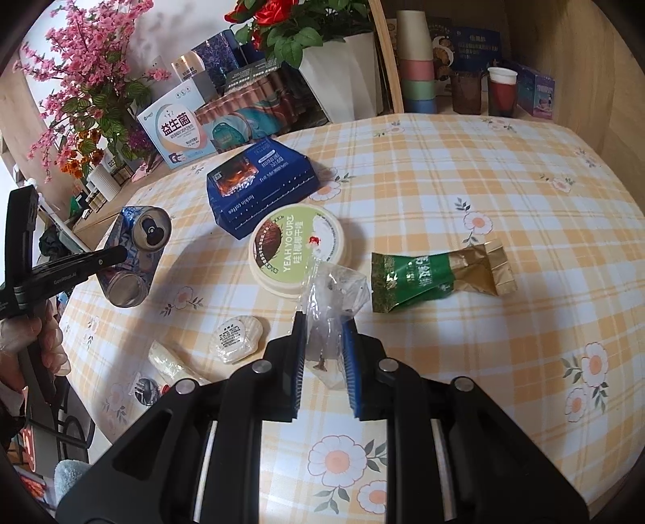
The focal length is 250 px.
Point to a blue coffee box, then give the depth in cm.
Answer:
(262, 181), 26.0 cm

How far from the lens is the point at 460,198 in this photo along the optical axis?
22.9cm

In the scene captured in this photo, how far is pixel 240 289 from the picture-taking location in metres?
0.23

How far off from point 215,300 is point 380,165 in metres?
0.25

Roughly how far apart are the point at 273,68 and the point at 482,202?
558 millimetres

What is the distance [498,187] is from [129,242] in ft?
1.38

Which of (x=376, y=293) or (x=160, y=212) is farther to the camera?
(x=160, y=212)

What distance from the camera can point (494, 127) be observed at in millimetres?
304

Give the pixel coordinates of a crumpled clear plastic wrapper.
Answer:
[337, 294]

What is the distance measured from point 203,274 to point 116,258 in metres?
0.11

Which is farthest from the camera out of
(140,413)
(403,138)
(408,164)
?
(403,138)

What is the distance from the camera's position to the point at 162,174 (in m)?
0.70

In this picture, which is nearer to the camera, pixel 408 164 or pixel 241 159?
pixel 408 164

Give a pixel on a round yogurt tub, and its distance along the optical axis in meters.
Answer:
(298, 246), 0.199 meters

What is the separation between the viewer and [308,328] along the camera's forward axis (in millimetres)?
115

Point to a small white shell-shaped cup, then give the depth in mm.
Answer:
(238, 339), 183 mm

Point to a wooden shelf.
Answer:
[571,60]

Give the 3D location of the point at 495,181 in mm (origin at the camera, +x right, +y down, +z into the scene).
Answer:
(201, -89, 229)

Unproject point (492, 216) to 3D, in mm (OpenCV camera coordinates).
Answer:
(168, -42, 203)

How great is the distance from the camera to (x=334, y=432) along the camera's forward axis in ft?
0.44

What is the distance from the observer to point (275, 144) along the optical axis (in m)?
0.35

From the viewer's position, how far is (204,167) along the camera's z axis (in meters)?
0.48
